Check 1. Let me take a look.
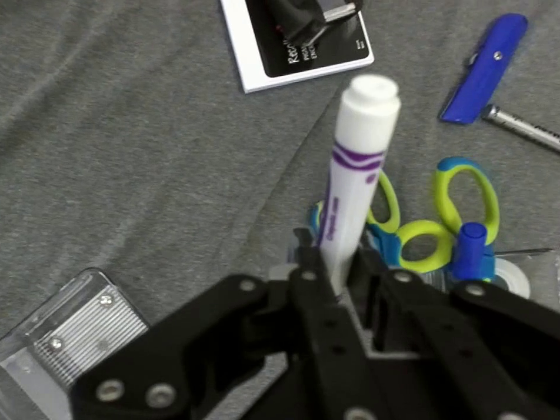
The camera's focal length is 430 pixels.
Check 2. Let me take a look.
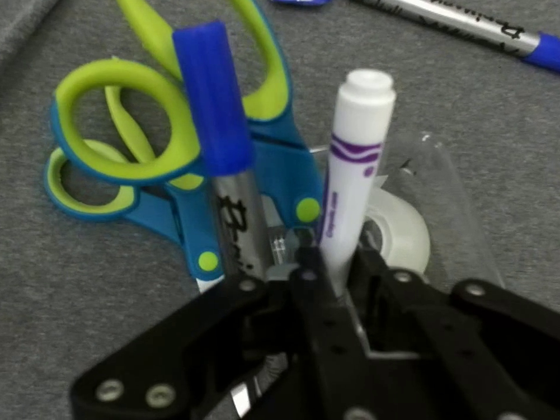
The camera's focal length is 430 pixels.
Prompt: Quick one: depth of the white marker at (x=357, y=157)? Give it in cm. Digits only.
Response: 11.8

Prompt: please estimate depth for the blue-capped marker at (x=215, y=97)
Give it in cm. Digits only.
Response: 12.7

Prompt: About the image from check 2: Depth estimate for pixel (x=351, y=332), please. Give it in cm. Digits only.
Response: 9.5

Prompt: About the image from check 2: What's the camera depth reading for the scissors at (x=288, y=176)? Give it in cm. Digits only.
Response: 16.8

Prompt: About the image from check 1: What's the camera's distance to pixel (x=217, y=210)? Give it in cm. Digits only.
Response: 37.5

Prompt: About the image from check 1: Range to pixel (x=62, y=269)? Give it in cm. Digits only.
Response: 34.2

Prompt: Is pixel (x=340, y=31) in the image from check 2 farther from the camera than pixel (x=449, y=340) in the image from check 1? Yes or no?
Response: yes

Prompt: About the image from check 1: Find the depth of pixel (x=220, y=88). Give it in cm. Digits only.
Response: 38.3

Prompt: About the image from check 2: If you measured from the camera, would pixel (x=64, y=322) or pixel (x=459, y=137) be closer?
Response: pixel (x=64, y=322)

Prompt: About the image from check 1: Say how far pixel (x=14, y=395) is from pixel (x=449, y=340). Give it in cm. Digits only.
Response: 35.9

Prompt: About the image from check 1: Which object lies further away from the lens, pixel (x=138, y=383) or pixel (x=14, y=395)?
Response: pixel (x=14, y=395)

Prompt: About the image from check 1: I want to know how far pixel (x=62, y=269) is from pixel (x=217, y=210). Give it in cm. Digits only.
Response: 13.6

